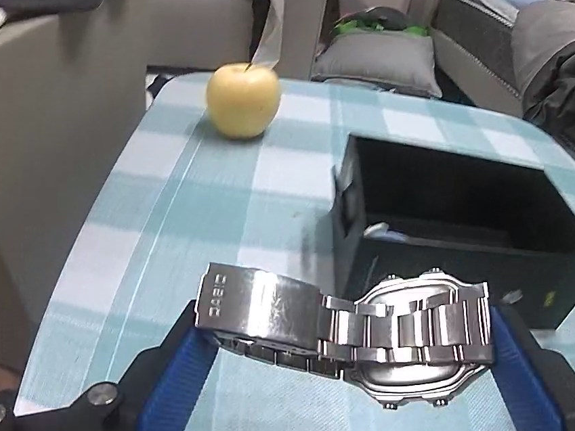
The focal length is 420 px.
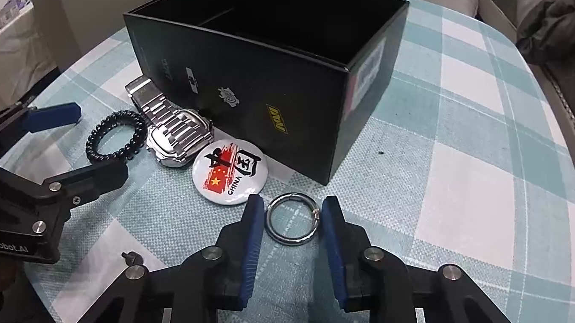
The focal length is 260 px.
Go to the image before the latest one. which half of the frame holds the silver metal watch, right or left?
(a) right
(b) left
a
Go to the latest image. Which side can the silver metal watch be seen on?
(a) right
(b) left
b
